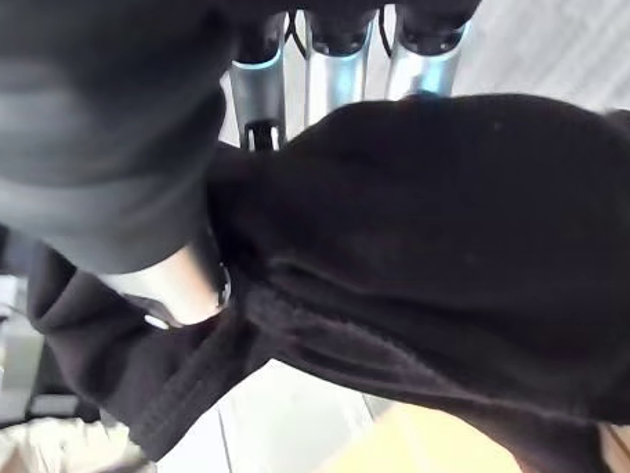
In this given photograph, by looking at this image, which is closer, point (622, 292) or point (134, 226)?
point (134, 226)

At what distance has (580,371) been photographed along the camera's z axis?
10.6 centimetres

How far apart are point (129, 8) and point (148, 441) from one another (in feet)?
0.395

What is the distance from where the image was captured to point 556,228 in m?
0.100

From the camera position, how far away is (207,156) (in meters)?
0.068

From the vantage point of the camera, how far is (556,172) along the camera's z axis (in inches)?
3.74

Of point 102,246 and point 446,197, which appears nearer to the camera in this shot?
point 102,246

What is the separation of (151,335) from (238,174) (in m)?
0.058

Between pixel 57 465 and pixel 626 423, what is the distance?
1.315m

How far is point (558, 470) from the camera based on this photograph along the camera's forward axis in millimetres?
194

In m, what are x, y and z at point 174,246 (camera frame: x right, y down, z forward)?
(-0.024, 0.002, 0.074)

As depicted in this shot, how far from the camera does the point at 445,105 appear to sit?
9.8 cm

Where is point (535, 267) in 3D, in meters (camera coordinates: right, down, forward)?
(0.048, 0.007, 0.100)

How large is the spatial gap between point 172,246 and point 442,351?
6.3cm

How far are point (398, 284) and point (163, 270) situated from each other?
0.161 ft

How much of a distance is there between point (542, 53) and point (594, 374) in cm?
70.4

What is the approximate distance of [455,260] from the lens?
97mm

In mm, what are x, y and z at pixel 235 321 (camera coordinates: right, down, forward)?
(-20, 21, 106)

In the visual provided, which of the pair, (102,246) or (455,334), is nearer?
(102,246)

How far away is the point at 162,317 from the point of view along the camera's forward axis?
0.092 metres

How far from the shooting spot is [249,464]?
2.170ft
